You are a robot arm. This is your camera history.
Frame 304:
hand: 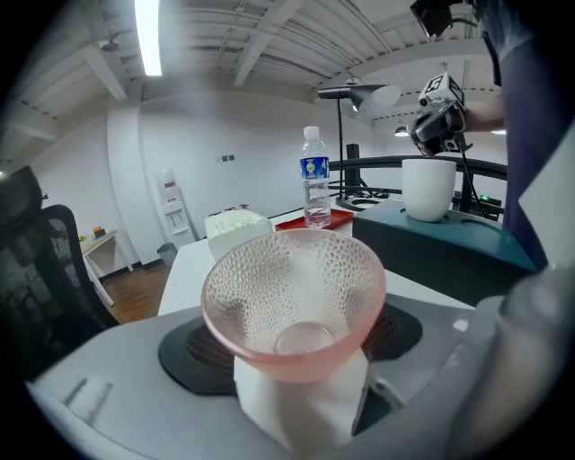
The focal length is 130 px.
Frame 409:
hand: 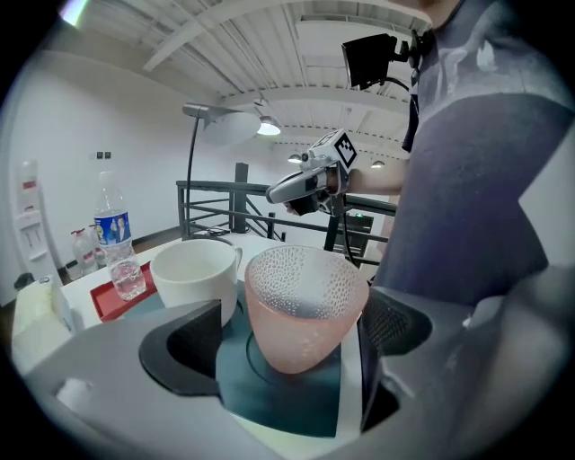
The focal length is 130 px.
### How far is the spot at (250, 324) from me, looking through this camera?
128 mm

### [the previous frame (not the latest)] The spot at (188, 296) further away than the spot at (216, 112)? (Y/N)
N

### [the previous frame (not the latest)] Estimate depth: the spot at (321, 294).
112 mm

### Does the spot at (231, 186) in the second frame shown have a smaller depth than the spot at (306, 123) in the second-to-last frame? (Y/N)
Y

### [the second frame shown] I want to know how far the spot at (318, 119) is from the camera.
2907 mm

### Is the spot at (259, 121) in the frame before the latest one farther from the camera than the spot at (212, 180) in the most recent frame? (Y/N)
N

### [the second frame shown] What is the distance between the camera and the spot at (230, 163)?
3119 mm

